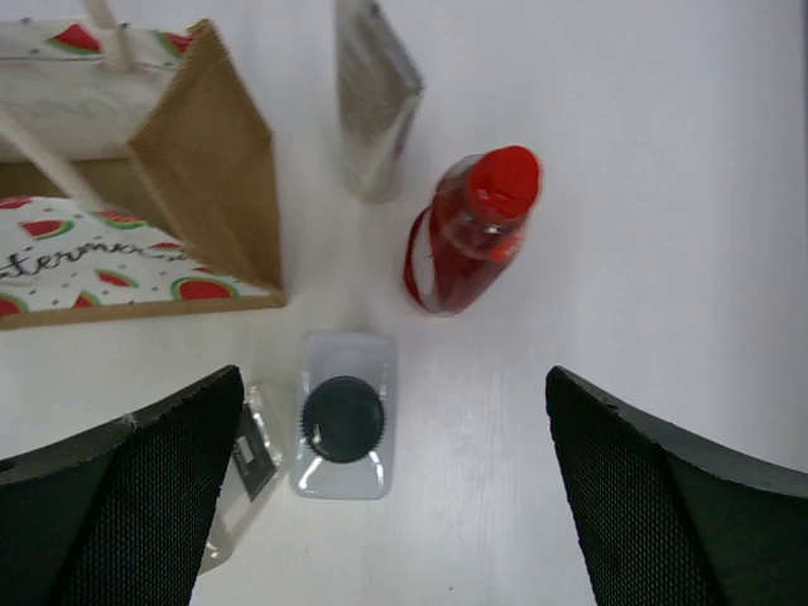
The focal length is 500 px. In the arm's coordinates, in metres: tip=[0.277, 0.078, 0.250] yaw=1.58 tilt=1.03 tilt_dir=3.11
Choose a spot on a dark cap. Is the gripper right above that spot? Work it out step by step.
Dark cap: at (344, 428)
Going straight down, the gripper lands at: (382, 378)
Offset right in the image ~ -0.015 m
Offset up in the image ~ -0.020 m
Image right, in the arm's axes = (cos(yaw), sin(yaw)) = (cos(1.58), sin(1.58)) = (-0.009, 1.000)
Image up, in the arm's axes = (-sin(yaw), cos(yaw)) = (-1.000, -0.009)
Move = offset right * image right + offset up * image up = -0.015 * (-0.009, 1.000) + (-0.020) * (-1.000, -0.009) = (0.020, -0.015) m
Target = tip + move = (0.277, 0.078) + (0.020, -0.015) = (0.297, 0.063) m
Length of the move = sqrt(0.020**2 + (-0.015)**2) = 0.025 m
Lined up (within 0.02 m)? 0.025 >= 0.02, so no
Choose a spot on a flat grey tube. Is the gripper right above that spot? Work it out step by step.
Flat grey tube: at (375, 102)
Going straight down, the gripper lands at: (382, 378)
Offset right in the image ~ -0.004 m
Offset up in the image ~ 0.136 m
Image right, in the arm's axes = (cos(yaw), sin(yaw)) = (cos(1.58), sin(1.58)) = (-0.009, 1.000)
Image up, in the arm's axes = (-sin(yaw), cos(yaw)) = (-1.000, -0.009)
Move = offset right * image right + offset up * image up = -0.004 * (-0.009, 1.000) + 0.136 * (-1.000, -0.009) = (-0.136, -0.005) m
Target = tip + move = (0.277, 0.078) + (-0.136, -0.005) = (0.141, 0.073) m
Length of the move = sqrt((-0.136)**2 + (-0.005)**2) = 0.136 m
Lined up (within 0.02 m)? 0.136 >= 0.02, so no
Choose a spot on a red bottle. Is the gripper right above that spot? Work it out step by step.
Red bottle: at (474, 234)
Going straight down, the gripper lands at: (382, 378)
Offset right in the image ~ 0.041 m
Offset up in the image ~ 0.065 m
Image right, in the arm's axes = (cos(yaw), sin(yaw)) = (cos(1.58), sin(1.58)) = (-0.009, 1.000)
Image up, in the arm's axes = (-sin(yaw), cos(yaw)) = (-1.000, -0.009)
Move = offset right * image right + offset up * image up = 0.041 * (-0.009, 1.000) + 0.065 * (-1.000, -0.009) = (-0.065, 0.040) m
Target = tip + move = (0.277, 0.078) + (-0.065, 0.040) = (0.212, 0.118) m
Length of the move = sqrt((-0.065)**2 + 0.040**2) = 0.076 m
Lined up (within 0.02 m)? 0.076 >= 0.02, so no
